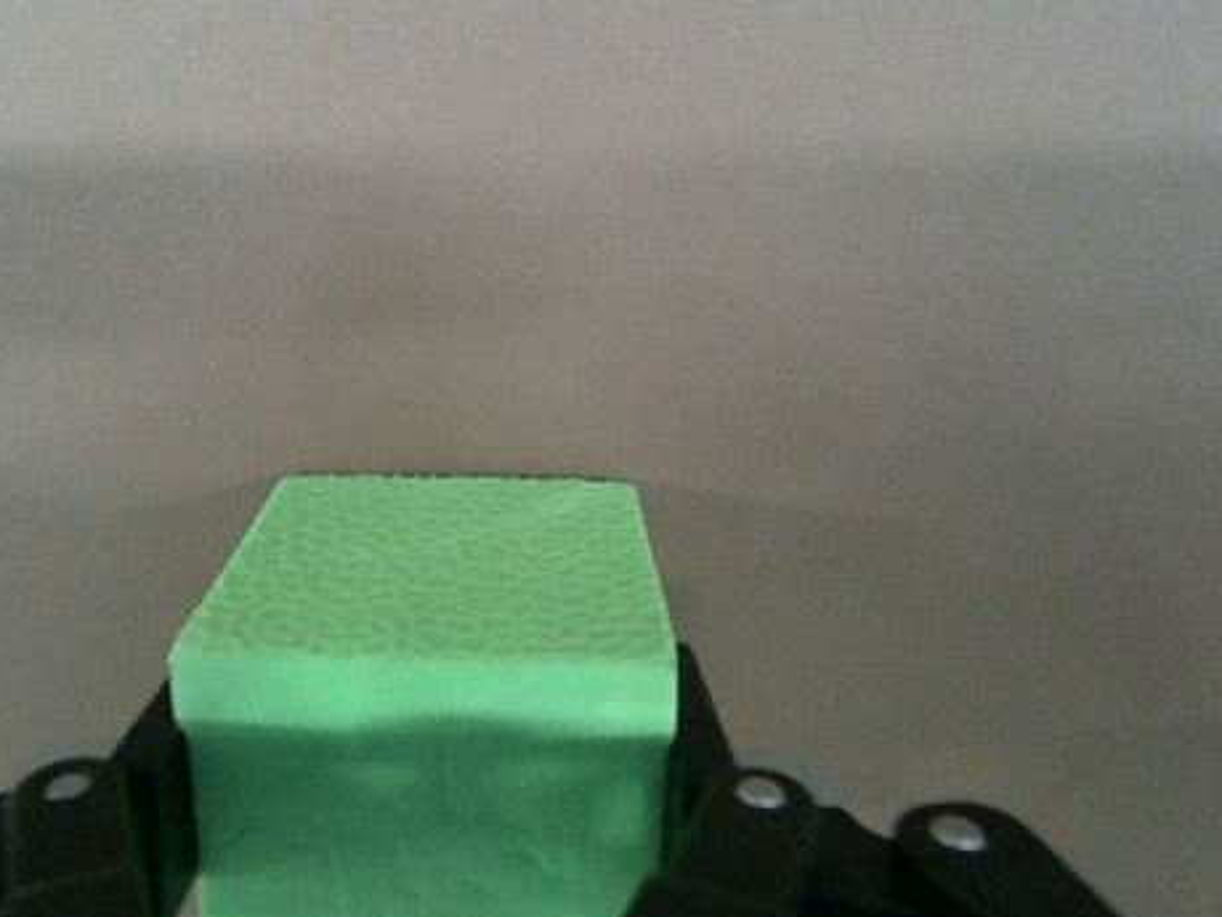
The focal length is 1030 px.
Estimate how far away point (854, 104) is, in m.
0.156
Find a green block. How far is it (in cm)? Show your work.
Position in the image: (426, 665)
Edges: (176, 716), (673, 716)
Span in the image = 673 − 176 = 497 px
Real span ≈ 6.1 cm
Depth = focal length × real span / span in the image = 1030 × 6.1 / 497 = 12.6 cm
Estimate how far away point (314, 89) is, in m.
0.157
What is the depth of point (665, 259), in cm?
16.2
